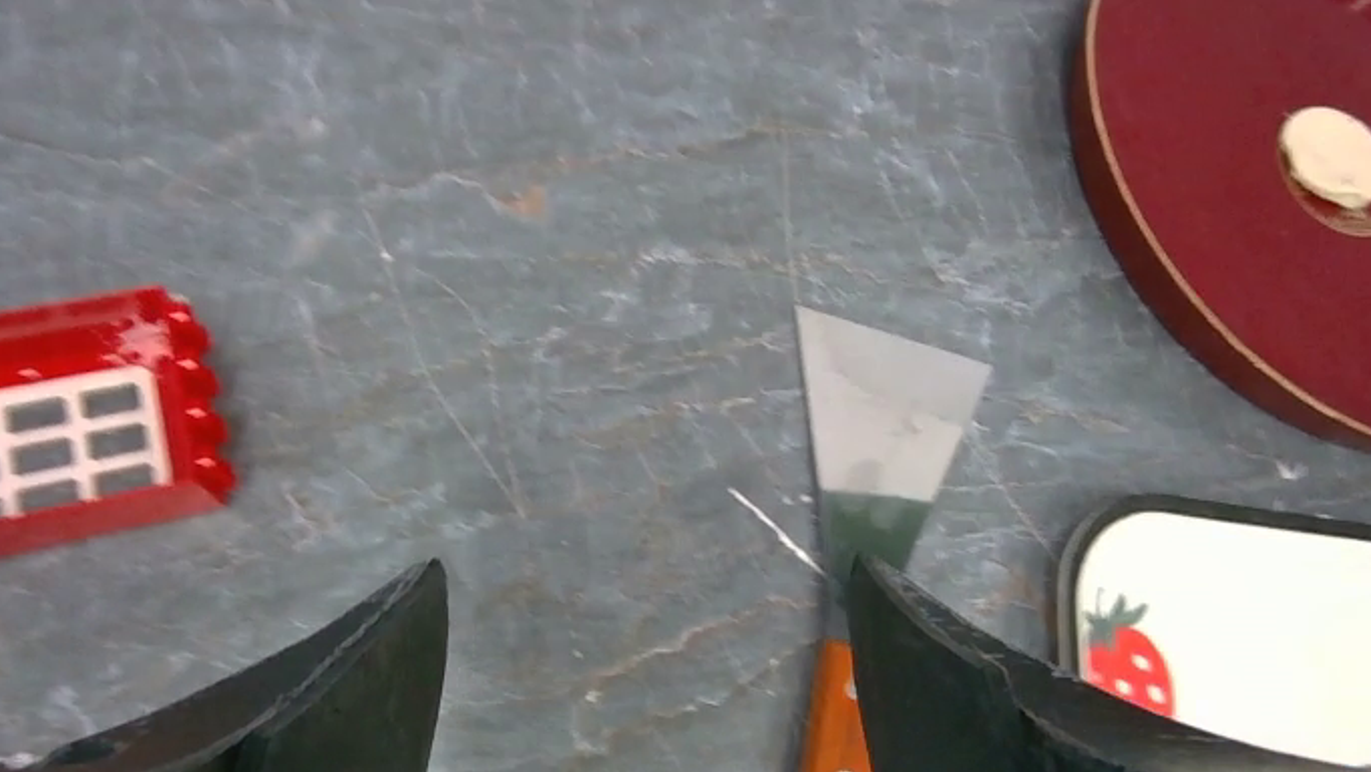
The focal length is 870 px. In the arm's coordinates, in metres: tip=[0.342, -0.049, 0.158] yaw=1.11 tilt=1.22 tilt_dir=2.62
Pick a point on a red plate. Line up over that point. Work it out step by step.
Red plate: pixel (1333, 302)
Going straight down, the gripper lands at: (582, 677)
Offset right in the picture: about 0.333 m
Offset up in the picture: about 0.169 m
Picture right, in the arm's axes = (cos(yaw), sin(yaw)) = (cos(1.11), sin(1.11)) = (0.445, 0.896)
Picture up, in the arm's axes = (-sin(yaw), cos(yaw)) = (-0.896, 0.445)
Move = offset right * picture right + offset up * picture up = 0.333 * (0.445, 0.896) + 0.169 * (-0.896, 0.445) = (-0.003, 0.374) m
Target = tip + move = (0.342, -0.049) + (-0.003, 0.374) = (0.339, 0.325) m
Distance to move = sqrt((-0.003)^2 + 0.374^2) = 0.374 m
Lined up before moving (within 0.02 m)? 0.374 >= 0.02, so no
